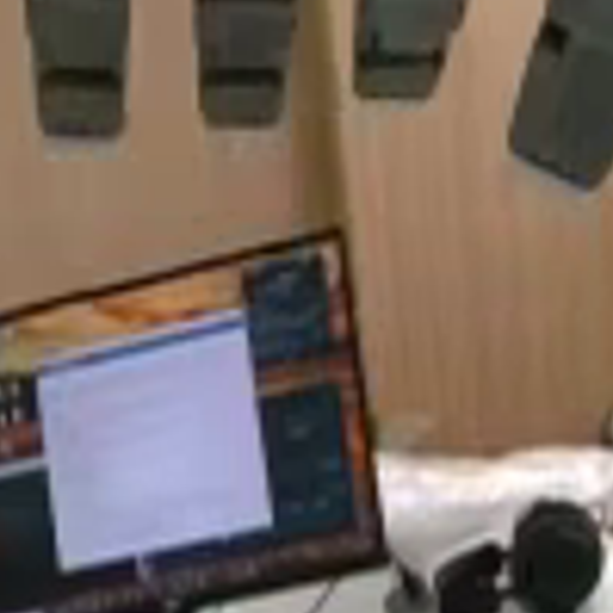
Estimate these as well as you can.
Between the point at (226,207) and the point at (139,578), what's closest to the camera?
point at (139,578)
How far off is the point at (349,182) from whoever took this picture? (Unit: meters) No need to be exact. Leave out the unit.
2.6
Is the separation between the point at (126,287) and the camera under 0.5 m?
no
